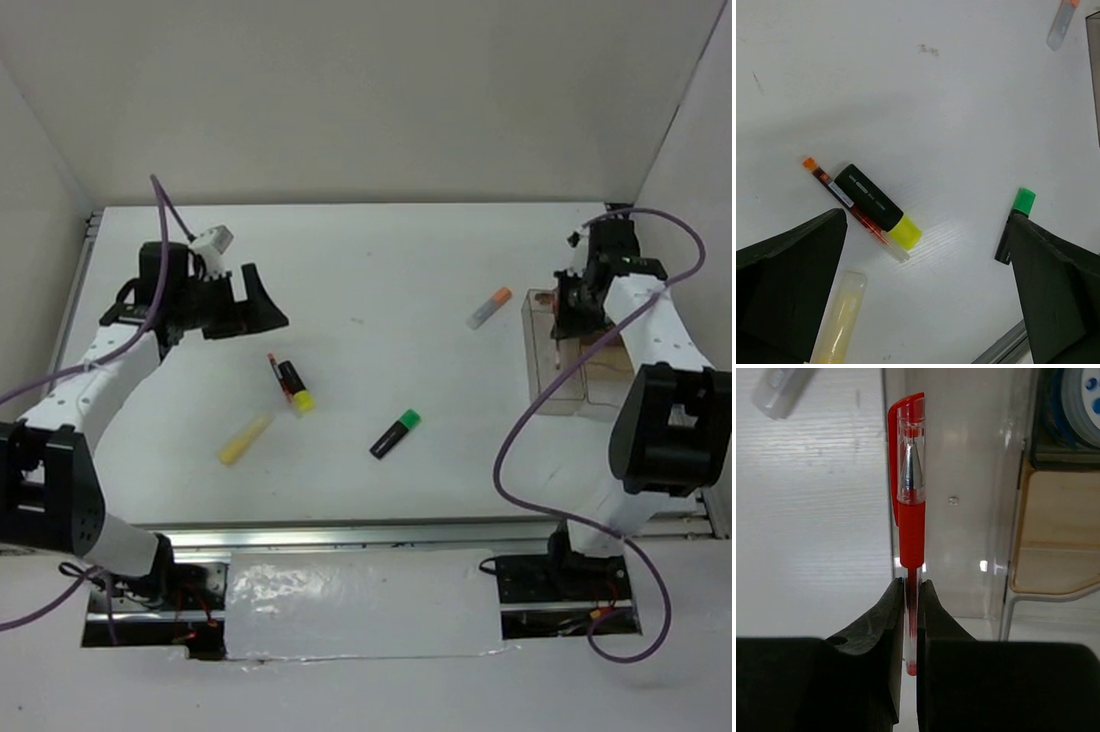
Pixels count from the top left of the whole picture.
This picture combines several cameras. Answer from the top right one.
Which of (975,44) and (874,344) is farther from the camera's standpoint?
(975,44)

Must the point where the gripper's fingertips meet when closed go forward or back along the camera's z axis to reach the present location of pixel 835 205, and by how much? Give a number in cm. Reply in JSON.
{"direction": "forward", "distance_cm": 13.6}

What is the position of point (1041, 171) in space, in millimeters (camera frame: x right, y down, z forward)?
(182, -16, 429)

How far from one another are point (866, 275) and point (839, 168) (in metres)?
0.11

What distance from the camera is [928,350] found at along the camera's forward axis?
34.4 cm

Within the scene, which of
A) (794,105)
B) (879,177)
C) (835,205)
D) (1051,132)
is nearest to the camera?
(794,105)

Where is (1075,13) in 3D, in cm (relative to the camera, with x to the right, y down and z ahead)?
(25.1, -26.8, 45.7)

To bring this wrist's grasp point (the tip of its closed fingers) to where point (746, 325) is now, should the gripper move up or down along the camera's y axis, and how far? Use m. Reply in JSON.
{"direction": "down", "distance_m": 0.018}

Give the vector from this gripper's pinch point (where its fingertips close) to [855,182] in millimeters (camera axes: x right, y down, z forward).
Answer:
(-62, -18, 133)

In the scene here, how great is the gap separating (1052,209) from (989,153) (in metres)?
0.16

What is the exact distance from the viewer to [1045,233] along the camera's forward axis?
10.9 centimetres

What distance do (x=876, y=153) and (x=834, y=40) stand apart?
0.364 feet

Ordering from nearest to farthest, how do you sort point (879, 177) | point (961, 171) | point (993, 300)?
point (879, 177), point (961, 171), point (993, 300)

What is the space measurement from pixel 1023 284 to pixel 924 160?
225mm

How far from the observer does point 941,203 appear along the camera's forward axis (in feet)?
1.13

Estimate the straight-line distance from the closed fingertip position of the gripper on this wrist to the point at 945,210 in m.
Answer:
0.20

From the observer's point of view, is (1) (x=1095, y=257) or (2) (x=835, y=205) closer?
(1) (x=1095, y=257)

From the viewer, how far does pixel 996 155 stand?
0.38 meters

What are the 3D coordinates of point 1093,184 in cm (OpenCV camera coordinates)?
(30.8, 0.5, 50.1)

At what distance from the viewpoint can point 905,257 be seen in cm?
32.1

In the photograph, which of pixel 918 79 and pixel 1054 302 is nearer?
pixel 1054 302

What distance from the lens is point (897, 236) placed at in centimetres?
30.5

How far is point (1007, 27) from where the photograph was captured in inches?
15.14

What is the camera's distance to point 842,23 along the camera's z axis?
0.28 m

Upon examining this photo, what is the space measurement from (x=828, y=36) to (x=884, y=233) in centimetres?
19.3

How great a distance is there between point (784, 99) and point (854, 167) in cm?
8.2

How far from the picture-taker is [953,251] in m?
0.35
